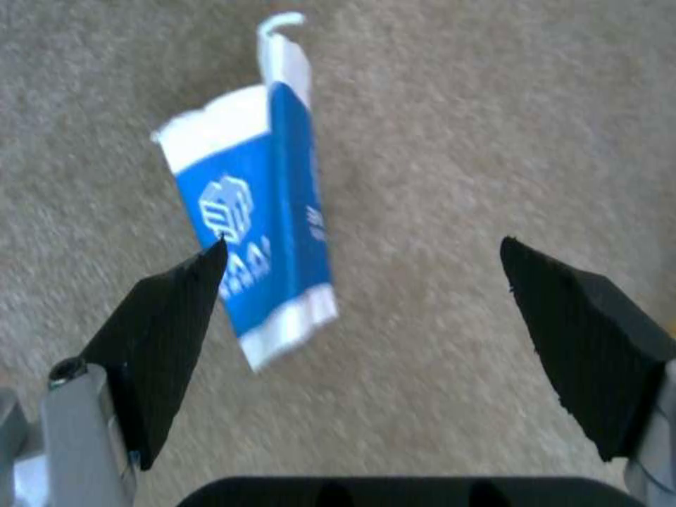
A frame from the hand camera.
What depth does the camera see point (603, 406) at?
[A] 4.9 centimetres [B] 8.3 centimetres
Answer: B
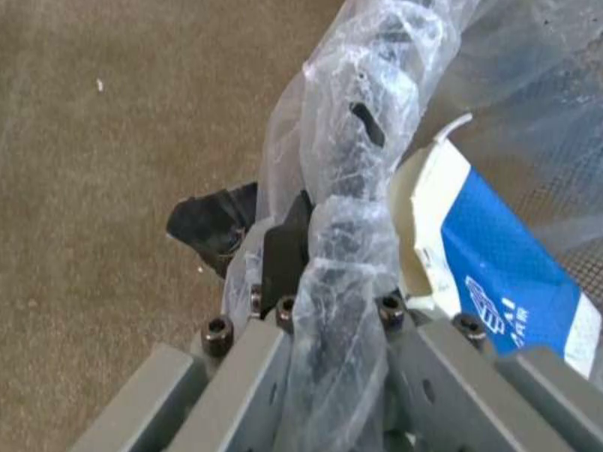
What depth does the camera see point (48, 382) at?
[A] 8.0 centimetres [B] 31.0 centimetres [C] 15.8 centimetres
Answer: B
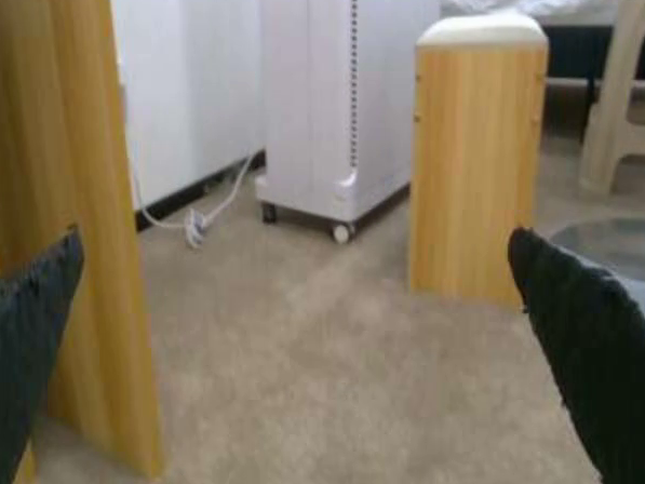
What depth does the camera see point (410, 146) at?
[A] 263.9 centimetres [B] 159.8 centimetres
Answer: B
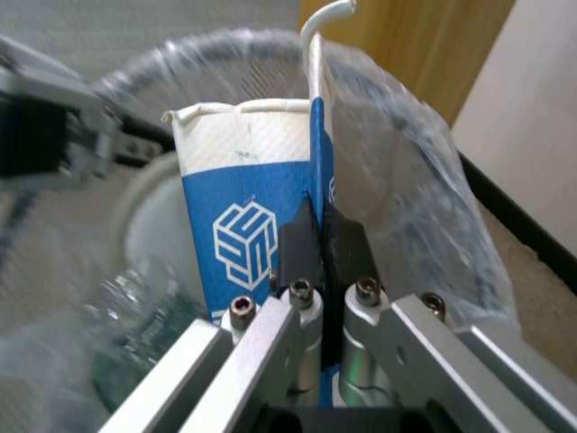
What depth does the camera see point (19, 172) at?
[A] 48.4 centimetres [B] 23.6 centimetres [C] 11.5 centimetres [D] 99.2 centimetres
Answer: C
